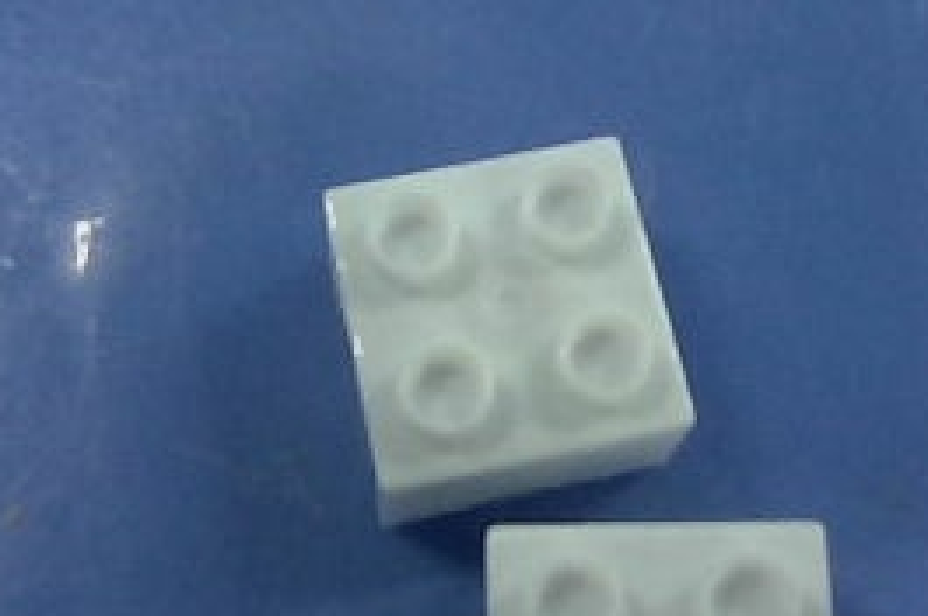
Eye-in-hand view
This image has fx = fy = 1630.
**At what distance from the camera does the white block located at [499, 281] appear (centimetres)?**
16.7cm, roughly.

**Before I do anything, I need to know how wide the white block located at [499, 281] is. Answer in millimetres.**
Probably around 31mm.

